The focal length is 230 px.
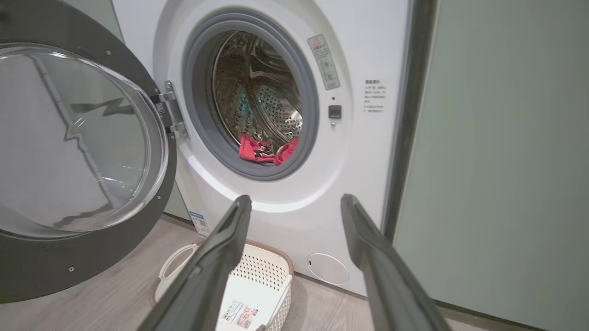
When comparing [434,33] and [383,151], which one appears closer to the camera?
[434,33]

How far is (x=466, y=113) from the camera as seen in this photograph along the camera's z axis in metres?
0.314

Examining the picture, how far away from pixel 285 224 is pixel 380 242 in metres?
0.512

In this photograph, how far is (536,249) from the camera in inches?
14.27

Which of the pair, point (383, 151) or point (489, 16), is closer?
point (489, 16)

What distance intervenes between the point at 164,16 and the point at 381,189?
0.555 metres

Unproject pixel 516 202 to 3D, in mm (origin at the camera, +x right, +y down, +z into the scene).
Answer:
(349, 27, 342)

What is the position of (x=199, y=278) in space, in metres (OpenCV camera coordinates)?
(-0.029, 0.028, 0.068)

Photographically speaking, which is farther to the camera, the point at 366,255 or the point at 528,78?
the point at 528,78

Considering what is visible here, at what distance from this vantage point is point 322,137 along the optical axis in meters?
0.438

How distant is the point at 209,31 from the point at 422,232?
1.865 feet

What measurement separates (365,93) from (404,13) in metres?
0.106

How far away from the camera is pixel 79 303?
0.669 metres

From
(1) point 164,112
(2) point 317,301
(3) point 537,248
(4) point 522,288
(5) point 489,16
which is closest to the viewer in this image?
(5) point 489,16

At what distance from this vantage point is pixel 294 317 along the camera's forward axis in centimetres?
58.9

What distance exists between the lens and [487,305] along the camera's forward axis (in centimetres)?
45.8

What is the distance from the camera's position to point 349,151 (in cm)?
40.6

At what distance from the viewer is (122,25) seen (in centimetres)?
50.6

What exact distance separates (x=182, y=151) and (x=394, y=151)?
1.809ft

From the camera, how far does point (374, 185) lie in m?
0.417

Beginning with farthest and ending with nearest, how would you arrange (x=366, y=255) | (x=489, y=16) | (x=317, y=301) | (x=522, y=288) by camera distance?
1. (x=317, y=301)
2. (x=522, y=288)
3. (x=489, y=16)
4. (x=366, y=255)

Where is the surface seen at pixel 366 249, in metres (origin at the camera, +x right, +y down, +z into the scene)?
(0.025, 0.022, 0.078)

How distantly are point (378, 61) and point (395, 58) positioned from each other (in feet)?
0.076
